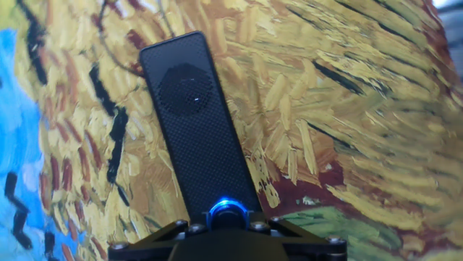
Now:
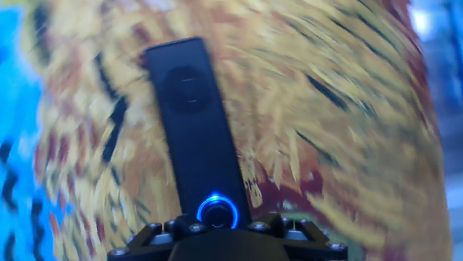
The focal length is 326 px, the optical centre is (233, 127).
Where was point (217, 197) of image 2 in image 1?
[226, 201]
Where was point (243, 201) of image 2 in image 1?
[254, 203]
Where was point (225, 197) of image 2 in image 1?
[234, 201]
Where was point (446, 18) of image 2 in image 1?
out of view
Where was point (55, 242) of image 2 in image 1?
out of view
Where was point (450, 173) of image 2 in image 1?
out of view
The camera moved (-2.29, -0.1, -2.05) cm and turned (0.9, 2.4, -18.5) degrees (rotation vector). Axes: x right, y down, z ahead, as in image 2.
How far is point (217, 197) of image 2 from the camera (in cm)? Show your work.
Match in image 1: (226, 201)
Lens distortion: small
With the camera's turn undone = (226, 201) rotated by (-0.9, -2.4, 18.5) degrees = (188, 198)
Shift in x = 188 - 217 = -29 px
Pixels from centre = 188 - 233 = -45 px
Depth = (focal length · move right - pixels from centre · move ahead) / shift = (326 · (-2.29) - (-45) · (-2.05)) / (-29) = (-746.54 - 92.25) / (-29) = -838.79 / (-29) = 28.9 cm
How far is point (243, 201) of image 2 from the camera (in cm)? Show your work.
Match in image 1: (254, 203)
Lens distortion: small
With the camera's turn undone = (254, 203) rotated by (-0.9, -2.4, 18.5) degrees = (215, 209)
Shift in x = 215 - 243 = -28 px
Pixels from centre = 215 - 233 = -18 px
Depth = (focal length · move right - pixels from centre · move ahead) / shift = (326 · (-2.29) - (-18) · (-2.05)) / (-28) = (-746.54 - 36.9) / (-28) = -783.44 / (-28) = 28.0 cm
